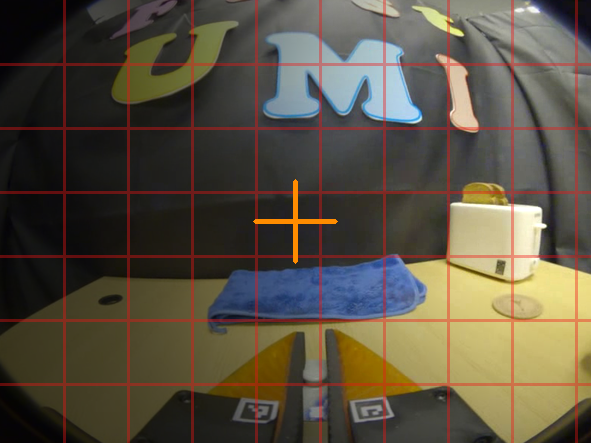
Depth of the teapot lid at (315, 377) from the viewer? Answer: about 0.089 m
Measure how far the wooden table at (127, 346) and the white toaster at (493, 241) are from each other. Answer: about 0.674 m
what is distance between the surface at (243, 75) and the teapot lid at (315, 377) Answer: about 0.606 m
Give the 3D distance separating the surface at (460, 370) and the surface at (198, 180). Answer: about 0.562 m
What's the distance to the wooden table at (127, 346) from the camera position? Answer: about 0.234 m
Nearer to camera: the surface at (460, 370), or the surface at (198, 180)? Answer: the surface at (460, 370)
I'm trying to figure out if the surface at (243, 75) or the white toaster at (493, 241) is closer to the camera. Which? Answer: the white toaster at (493, 241)
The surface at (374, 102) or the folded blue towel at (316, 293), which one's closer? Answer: the folded blue towel at (316, 293)
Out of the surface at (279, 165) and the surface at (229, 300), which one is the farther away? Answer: the surface at (279, 165)
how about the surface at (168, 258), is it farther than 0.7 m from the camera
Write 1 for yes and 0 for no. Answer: 0
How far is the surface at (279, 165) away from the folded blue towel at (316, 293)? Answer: about 0.291 m
